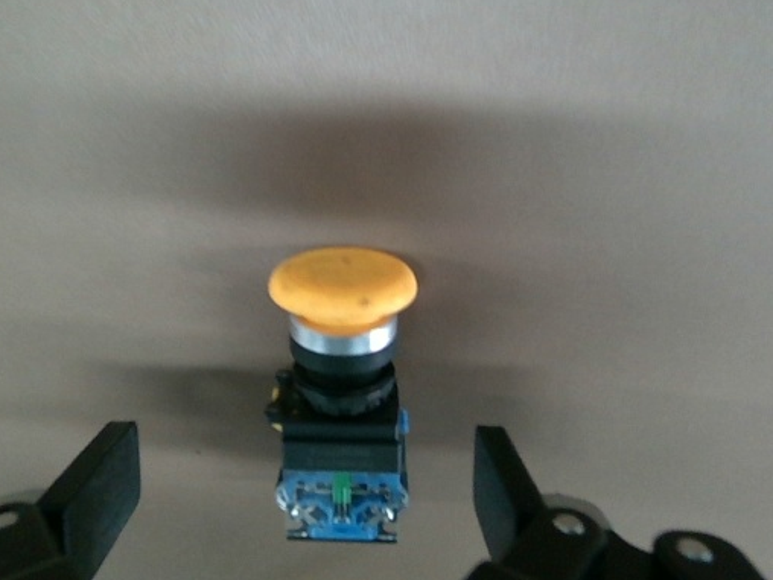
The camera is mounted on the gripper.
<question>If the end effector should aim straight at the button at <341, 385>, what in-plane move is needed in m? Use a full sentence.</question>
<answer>To aim the arm at the button at <341, 385>, jog it 0.008 m to the right and 0.019 m up.</answer>
